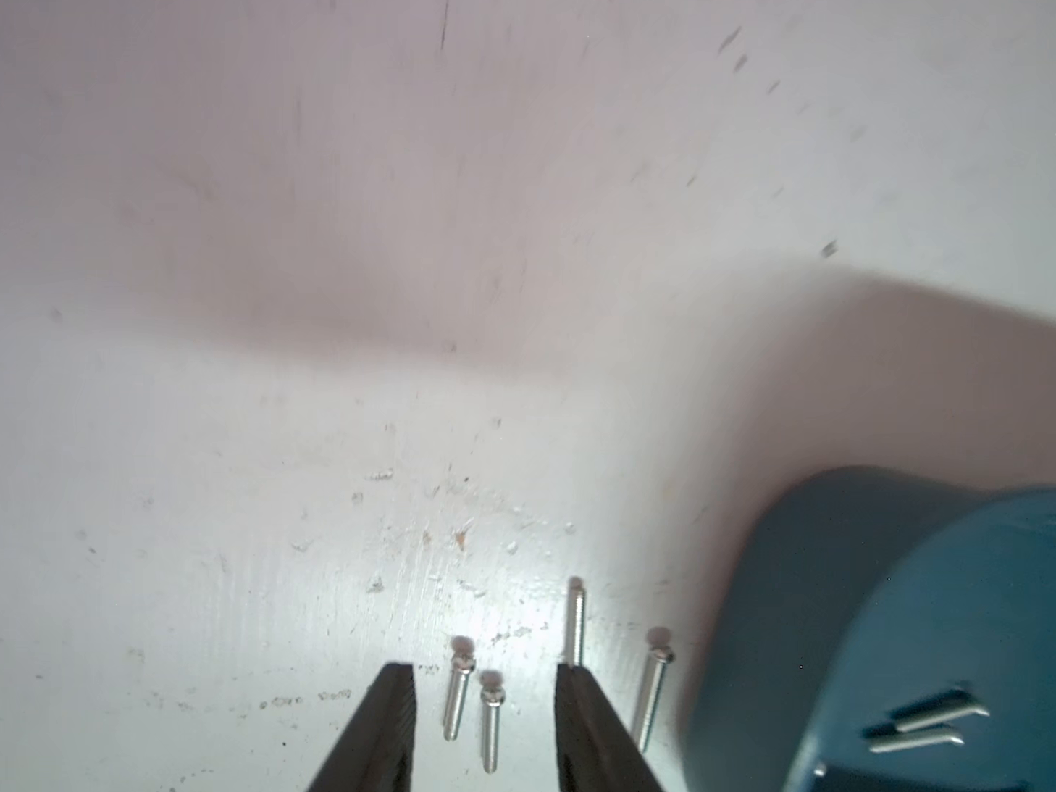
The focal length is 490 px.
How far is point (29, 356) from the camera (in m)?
0.160
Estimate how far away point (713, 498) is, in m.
0.179
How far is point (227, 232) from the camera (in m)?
0.157
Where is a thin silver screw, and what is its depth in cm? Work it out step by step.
Position in the image: (462, 663)
Edge pixels: (451, 740), (464, 654)
Size in the image = sqrt((464 - 451)^2 + (740 - 654)^2) = 87 px
Physical size ≈ 3.4 cm
Depth = focal length * physical size / size in the image = 490 * 3.4 / 87 = 19.1 cm
